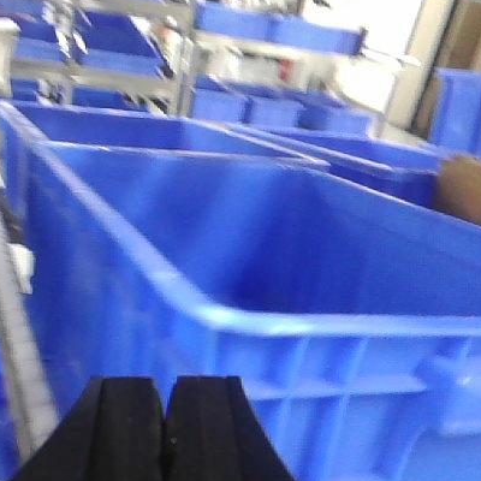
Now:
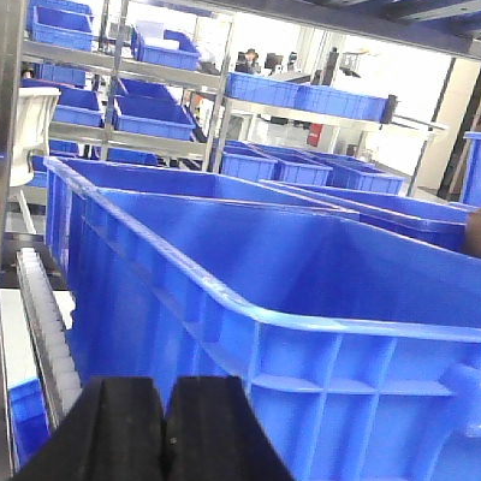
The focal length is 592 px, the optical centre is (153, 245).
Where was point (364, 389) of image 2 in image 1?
[332, 389]
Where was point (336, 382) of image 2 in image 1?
[301, 383]
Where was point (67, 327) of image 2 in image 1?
[26, 292]
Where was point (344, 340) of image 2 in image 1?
[309, 343]
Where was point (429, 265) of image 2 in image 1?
[400, 221]
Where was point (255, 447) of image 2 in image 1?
on the gripper
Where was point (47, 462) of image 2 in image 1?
on the gripper
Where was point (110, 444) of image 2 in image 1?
on the gripper
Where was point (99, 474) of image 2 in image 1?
on the gripper
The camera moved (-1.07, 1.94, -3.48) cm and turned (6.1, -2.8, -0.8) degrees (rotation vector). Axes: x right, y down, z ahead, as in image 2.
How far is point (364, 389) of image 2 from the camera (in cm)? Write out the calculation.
Same point in image 1: (332, 389)
Lens distortion: small
Corrected for the turn = (332, 389) rotated by (-6.1, 2.8, 0.8) degrees = (368, 464)
Parallax in y = 464 - 389 = 75 px
Pixels from centre = 464 - 245 = 219 px
Depth = (focal length * move down - pixels from centre * move ahead) / parallax = (592 * 1.94 - 219 * (-3.48)) / 75 = (1148.48 - (-762.12)) / 75 = 1910.6 / 75 = 25.5 cm
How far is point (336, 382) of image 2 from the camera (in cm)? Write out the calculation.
Same point in image 1: (301, 383)
Lens distortion: small
Corrected for the turn = (301, 383) rotated by (-6.1, 2.8, 0.8) degrees = (335, 456)
Parallax in y = 456 - 382 = 74 px
Pixels from centre = 456 - 245 = 211 px
Depth = (focal length * move down - pixels from centre * move ahead) / parallax = (592 * 1.94 - 211 * (-3.48)) / 74 = (1148.48 - (-734.28)) / 74 = 1882.76 / 74 = 25.4 cm
